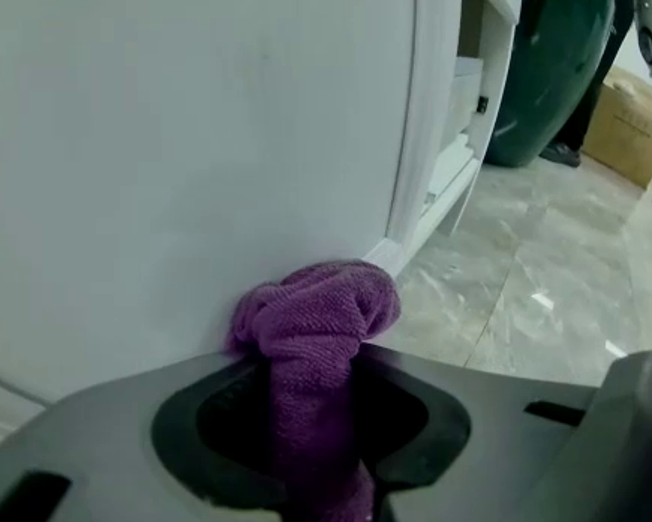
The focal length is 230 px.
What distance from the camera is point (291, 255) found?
10.9cm

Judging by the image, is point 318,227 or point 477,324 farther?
point 477,324

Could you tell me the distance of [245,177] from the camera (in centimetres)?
5.9

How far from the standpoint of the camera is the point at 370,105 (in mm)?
79

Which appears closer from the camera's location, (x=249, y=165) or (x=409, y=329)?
(x=249, y=165)

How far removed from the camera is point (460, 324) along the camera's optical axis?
0.38 m

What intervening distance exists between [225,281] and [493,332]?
45.8 centimetres

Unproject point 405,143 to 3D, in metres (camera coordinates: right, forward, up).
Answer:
(0.046, 0.113, 0.065)

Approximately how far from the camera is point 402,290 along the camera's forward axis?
42.9 cm

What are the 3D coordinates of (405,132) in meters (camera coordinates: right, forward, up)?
(0.045, 0.109, 0.069)

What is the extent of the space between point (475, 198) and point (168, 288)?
730 mm

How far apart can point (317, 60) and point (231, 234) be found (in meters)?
0.06

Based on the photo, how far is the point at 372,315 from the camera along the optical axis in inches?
4.06

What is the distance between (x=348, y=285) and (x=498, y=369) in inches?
15.71

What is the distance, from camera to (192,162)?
45mm

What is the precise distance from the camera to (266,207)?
0.07m

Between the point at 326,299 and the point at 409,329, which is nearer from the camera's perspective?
the point at 326,299
